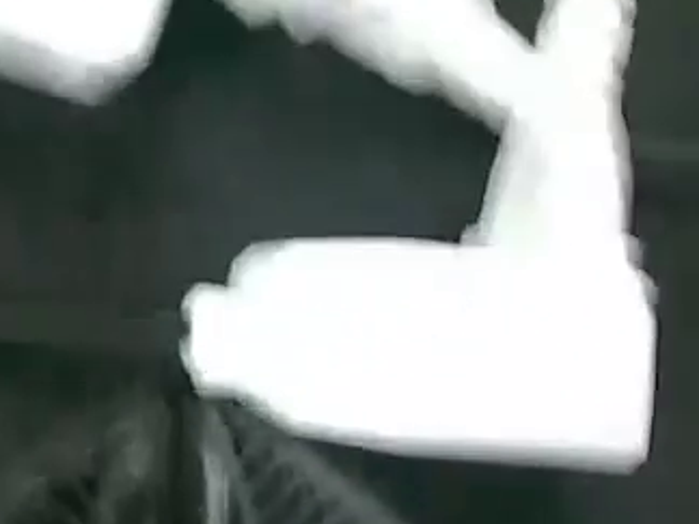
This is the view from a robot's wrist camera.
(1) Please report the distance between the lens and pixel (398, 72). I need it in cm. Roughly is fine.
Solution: 13
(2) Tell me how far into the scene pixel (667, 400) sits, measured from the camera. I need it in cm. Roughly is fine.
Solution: 16
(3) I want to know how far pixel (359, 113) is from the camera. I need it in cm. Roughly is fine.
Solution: 14
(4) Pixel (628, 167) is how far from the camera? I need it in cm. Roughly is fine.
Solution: 16
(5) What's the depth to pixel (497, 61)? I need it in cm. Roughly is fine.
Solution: 13
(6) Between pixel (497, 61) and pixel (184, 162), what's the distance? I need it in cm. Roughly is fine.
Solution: 4
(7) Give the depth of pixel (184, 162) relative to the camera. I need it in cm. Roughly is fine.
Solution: 13
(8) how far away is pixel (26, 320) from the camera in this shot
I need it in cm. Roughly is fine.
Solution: 12
